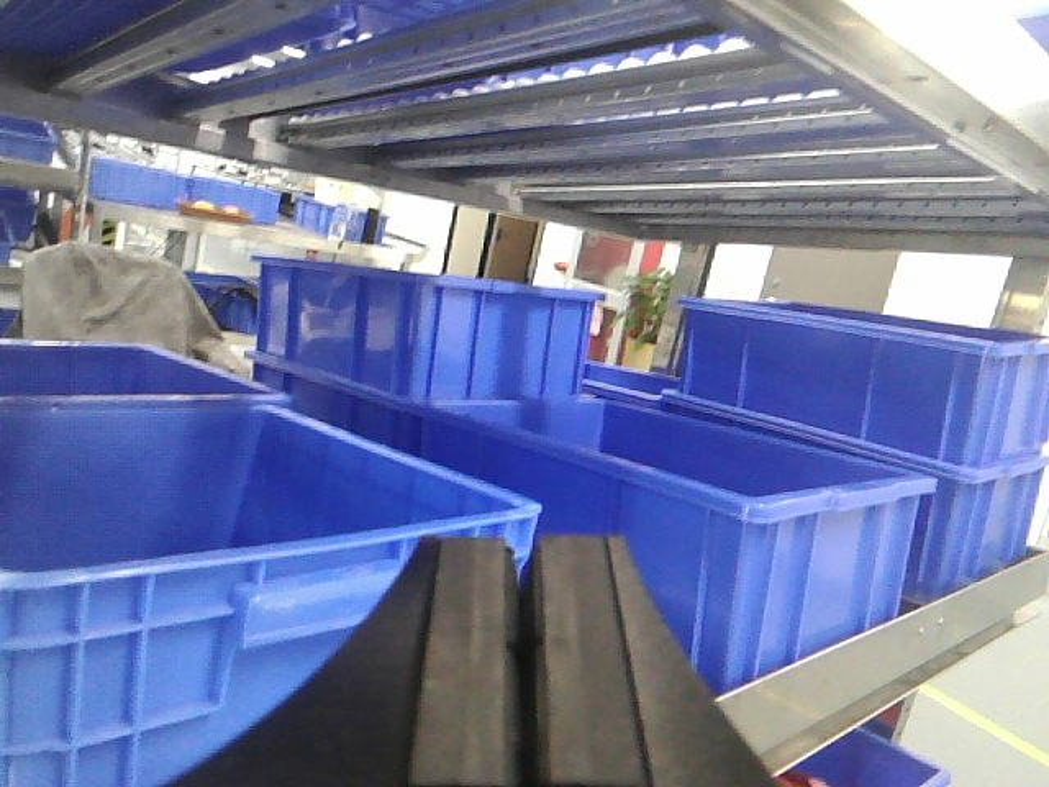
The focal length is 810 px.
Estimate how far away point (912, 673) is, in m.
0.85
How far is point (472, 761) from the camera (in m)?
0.07
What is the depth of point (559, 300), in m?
1.09
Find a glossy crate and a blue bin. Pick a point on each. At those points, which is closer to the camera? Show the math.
Glossy crate: pixel (405, 335), depth: about 96.7 cm
Blue bin: pixel (194, 635), depth: about 36.0 cm
Comparison: 36.0 < 96.7
Closer: blue bin
